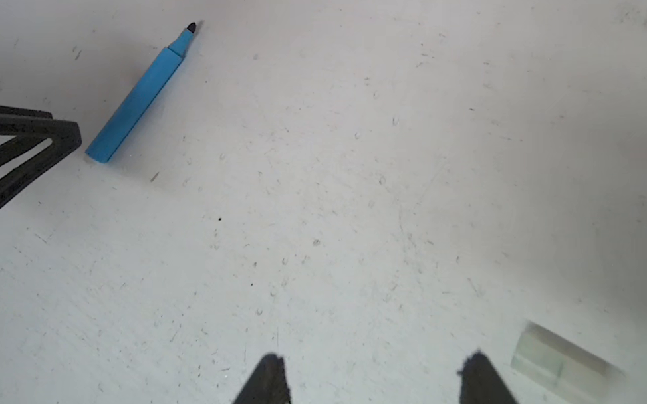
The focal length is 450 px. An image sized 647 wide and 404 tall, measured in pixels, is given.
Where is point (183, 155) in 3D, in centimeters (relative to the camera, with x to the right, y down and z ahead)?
(-9.5, -3.3, 32.5)

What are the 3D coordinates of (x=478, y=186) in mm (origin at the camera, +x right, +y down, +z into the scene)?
(82, -8, 230)

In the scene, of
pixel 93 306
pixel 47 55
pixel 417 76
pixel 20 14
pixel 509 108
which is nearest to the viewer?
pixel 509 108

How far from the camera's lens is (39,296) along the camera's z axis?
356mm

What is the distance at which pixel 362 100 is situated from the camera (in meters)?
0.27

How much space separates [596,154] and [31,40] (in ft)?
1.60

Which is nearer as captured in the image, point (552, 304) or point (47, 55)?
point (552, 304)

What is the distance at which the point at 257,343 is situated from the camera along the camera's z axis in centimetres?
27.1

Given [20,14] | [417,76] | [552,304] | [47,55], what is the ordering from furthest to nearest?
[20,14], [47,55], [417,76], [552,304]

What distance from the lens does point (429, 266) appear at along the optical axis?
23.5 cm

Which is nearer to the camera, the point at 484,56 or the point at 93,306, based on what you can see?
the point at 484,56

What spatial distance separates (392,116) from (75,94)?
28.5 centimetres

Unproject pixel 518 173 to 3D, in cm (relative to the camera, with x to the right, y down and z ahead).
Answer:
(10.1, -1.4, 22.1)

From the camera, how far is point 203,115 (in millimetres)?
325

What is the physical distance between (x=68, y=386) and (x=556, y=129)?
32.9cm

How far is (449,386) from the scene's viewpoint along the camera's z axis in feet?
0.73

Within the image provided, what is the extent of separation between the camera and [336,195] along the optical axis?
266 mm

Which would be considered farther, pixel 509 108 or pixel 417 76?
pixel 417 76

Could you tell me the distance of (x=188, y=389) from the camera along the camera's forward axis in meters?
0.29

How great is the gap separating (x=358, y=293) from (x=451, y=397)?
2.51 inches

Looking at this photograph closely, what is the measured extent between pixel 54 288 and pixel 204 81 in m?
0.17

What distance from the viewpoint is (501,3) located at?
0.790 ft

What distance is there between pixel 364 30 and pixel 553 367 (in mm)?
203
